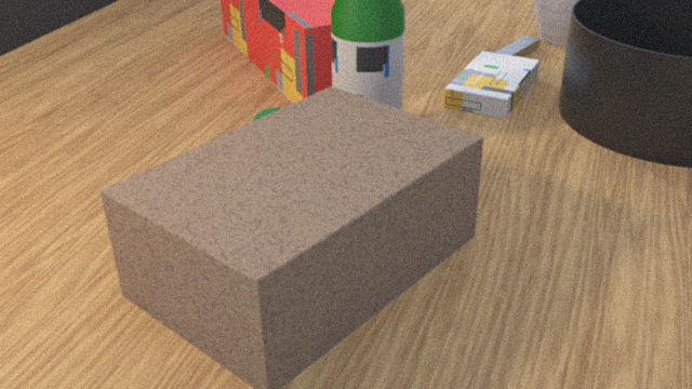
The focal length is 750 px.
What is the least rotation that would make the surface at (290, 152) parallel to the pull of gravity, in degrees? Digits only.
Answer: 90
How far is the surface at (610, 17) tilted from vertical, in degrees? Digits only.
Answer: 0
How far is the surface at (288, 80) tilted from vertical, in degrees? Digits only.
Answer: 0
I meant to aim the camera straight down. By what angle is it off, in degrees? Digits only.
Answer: 59
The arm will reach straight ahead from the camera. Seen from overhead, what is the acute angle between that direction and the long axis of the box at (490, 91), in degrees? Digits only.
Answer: 28
